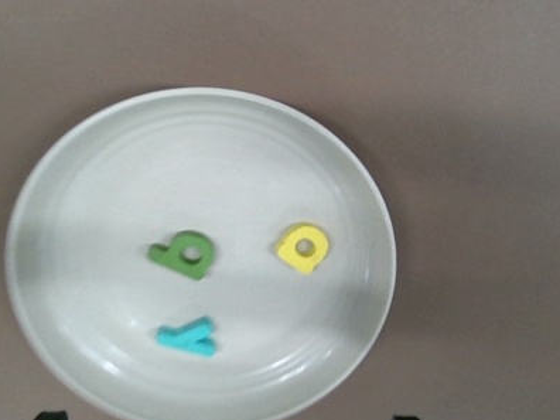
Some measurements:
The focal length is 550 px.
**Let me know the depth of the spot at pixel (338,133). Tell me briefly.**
It's about 11.3 inches away.

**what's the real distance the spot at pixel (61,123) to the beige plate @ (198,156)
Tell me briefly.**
approx 2.8 inches

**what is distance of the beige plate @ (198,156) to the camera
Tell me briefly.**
11.0 inches or so.

